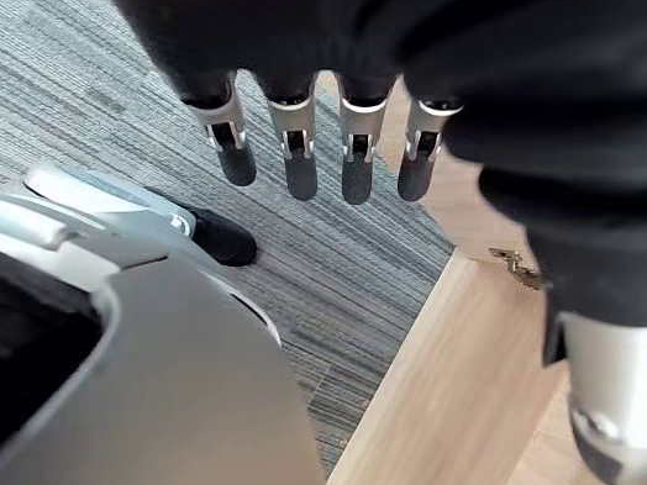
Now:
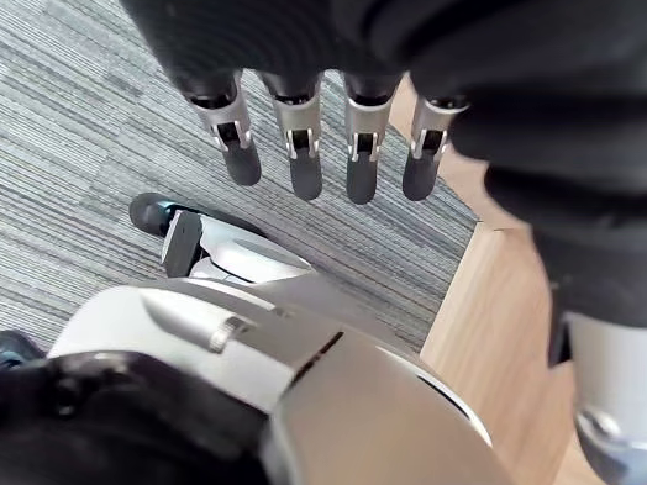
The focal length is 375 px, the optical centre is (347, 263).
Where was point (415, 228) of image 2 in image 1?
[394, 251]
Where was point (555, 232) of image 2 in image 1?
on the gripper
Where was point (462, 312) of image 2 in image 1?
[431, 336]
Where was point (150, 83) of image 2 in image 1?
[133, 99]
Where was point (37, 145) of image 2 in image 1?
[16, 159]
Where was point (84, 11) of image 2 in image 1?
[68, 22]
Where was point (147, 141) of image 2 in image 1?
[129, 158]
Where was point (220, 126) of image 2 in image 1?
on the gripper
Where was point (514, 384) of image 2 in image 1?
[474, 403]
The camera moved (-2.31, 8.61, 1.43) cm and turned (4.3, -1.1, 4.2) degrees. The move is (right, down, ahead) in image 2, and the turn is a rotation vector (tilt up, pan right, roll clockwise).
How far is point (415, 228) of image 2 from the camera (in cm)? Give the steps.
Same point in image 1: (394, 251)
Lens distortion: small
With the camera's turn undone = (394, 251) rotated by (-4.3, 1.1, -4.2) degrees = (401, 275)
Parallax in y = 275 − 228 = 47 px
Pixels from centre = 275 − 263 = 12 px
Depth = (focal length × move down − pixels from centre × move ahead) / parallax = (375 × 8.61 − 12 × 1.43) / 47 = (3228.75 − 17.16) / 47 = 3211.59 / 47 = 68.3 cm
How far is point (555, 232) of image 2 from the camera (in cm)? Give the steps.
Same point in image 1: it moves with the camera, so can't triangulate
Depth by eye ≈ 4.6 cm
